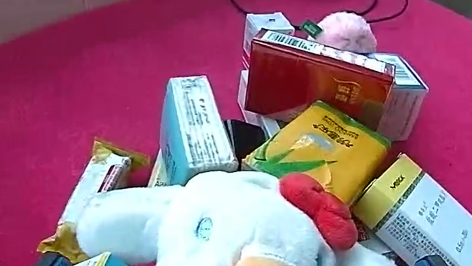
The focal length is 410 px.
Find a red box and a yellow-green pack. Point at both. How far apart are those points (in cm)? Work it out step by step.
Red box: pixel (318, 81), depth ~ 23.4 cm
Yellow-green pack: pixel (318, 147), depth ~ 20.5 cm
Offset in the image plane ~ 4.0 cm
Depth offset = 23.4 - 20.5 = 2.9 cm
Distance = sqrt(offset in the image plane**2 + depth offset**2) = sqrt(4.0**2 + 2.9**2) = 4.9 cm
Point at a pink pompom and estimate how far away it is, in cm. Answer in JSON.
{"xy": [348, 32], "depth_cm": 29.8}
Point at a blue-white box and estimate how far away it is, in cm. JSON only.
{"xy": [191, 127], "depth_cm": 20.2}
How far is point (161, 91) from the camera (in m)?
0.332
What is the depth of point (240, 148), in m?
0.241
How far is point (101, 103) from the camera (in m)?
0.315
